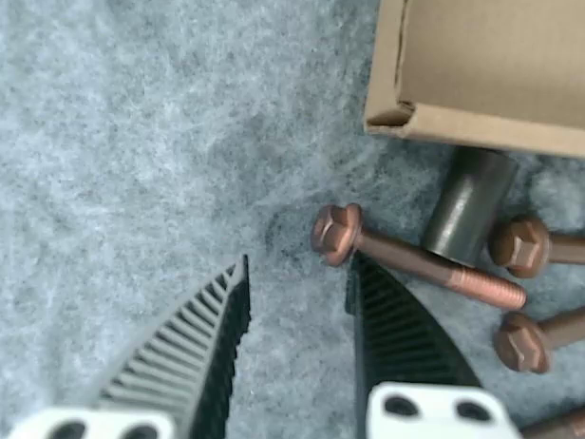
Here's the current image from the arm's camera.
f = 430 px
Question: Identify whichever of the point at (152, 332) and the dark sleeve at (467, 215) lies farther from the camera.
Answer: the dark sleeve at (467, 215)

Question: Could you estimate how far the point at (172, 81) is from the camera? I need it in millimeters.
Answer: 125 mm

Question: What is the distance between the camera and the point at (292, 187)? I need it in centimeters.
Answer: 13.4 cm

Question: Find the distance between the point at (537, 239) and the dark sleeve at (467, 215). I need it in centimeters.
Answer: 2.1 cm

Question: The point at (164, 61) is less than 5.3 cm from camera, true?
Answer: no

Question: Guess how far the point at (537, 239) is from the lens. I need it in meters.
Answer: 0.124 m

